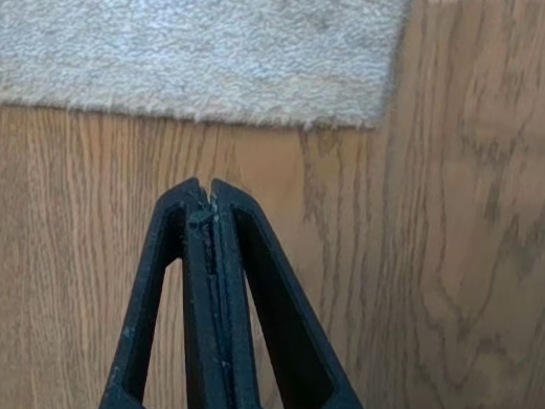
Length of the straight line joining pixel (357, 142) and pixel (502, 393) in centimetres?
24.9
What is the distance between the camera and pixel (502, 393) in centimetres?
57.0
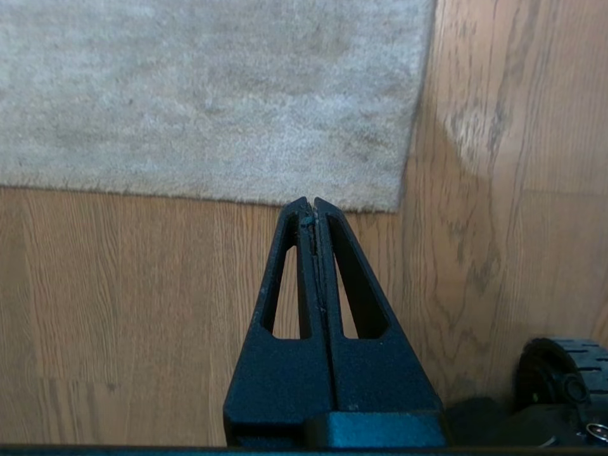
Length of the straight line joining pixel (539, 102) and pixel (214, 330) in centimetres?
50.7
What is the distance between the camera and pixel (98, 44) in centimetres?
46.8
